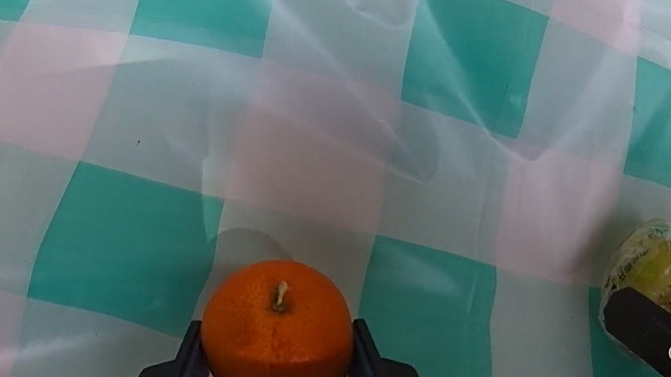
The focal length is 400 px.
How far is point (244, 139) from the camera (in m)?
0.147
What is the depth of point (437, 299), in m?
0.143
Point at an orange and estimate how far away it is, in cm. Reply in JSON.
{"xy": [276, 323], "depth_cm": 9.9}
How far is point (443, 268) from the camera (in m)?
0.147
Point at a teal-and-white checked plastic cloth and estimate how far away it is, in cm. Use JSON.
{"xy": [150, 55], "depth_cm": 14.0}
